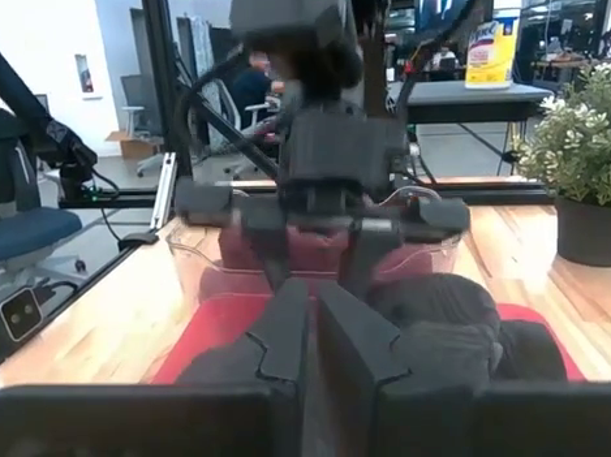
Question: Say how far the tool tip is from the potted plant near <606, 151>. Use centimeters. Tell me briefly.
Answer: The potted plant near <606, 151> sits 43.9 centimeters from the gripper's fingertips.

